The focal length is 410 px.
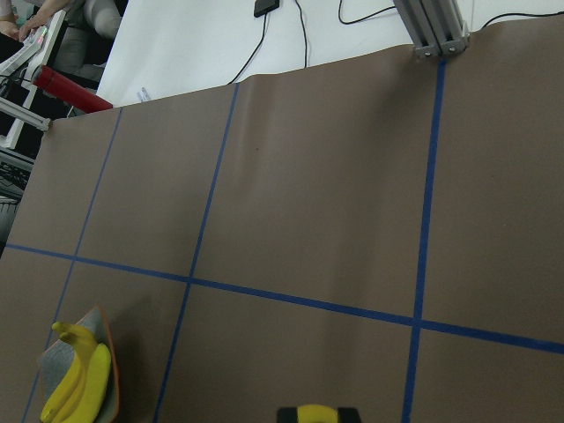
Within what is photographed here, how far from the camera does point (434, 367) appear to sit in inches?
18.08

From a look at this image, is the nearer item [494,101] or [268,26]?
[494,101]

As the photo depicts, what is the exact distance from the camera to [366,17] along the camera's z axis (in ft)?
2.686

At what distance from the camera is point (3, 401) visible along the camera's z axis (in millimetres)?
944

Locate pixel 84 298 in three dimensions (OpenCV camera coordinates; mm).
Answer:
(-433, 193, 888)

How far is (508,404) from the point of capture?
1.348 feet

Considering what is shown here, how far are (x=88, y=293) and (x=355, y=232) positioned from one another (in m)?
0.629

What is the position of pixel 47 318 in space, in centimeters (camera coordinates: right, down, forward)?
(-54.8, 25.3, 94.6)

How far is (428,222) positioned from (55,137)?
1.137 metres

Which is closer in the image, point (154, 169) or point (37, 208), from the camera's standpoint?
point (154, 169)

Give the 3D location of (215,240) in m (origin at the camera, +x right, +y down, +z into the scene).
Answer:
(-0.118, 0.053, 0.717)

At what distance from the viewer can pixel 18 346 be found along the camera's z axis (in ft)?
3.211

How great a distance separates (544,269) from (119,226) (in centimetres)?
79.0

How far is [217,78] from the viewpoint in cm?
103.6

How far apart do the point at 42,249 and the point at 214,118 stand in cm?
61.2

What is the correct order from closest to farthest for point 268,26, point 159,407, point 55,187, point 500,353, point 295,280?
point 500,353
point 295,280
point 159,407
point 268,26
point 55,187

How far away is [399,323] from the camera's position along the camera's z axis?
49.6 cm

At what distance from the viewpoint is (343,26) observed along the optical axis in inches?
33.30

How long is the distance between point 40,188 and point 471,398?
3.919ft

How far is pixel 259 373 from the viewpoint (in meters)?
0.586

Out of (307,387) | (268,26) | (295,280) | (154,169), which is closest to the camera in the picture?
(307,387)

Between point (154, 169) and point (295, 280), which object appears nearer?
point (295, 280)

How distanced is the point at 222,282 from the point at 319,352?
0.213 m
